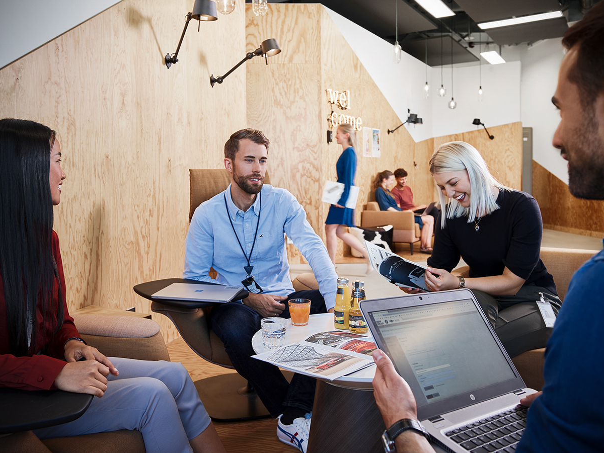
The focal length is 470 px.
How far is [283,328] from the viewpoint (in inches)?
60.9

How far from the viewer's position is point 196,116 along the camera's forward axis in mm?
3607

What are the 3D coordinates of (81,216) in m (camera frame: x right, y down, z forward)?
(-1.15, -0.05, 2.52)

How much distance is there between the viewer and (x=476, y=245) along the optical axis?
215 cm

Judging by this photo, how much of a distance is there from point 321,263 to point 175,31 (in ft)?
7.08

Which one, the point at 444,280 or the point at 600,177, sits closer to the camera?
the point at 600,177

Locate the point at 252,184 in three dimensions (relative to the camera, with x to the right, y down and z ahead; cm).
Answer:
(-26, -22, 251)

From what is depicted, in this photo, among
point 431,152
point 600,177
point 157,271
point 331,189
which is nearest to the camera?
point 600,177

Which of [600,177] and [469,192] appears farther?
[469,192]

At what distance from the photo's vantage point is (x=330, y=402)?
1.48 m

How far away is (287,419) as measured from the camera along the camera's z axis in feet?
6.26

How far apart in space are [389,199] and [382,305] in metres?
6.41

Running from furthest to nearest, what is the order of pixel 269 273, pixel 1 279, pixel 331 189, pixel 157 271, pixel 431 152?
1. pixel 431 152
2. pixel 331 189
3. pixel 157 271
4. pixel 269 273
5. pixel 1 279

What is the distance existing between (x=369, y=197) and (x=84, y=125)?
18.4ft

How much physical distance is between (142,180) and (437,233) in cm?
187

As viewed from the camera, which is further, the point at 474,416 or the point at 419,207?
the point at 419,207

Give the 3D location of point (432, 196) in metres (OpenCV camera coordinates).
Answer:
(3.03, -0.71, 10.72)

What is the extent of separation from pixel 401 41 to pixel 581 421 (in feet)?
32.3

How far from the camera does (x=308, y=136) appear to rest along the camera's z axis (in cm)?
610

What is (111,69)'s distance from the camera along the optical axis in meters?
2.74

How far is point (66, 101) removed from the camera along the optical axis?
2.41 metres

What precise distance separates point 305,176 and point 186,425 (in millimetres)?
4813

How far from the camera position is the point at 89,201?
8.47 feet
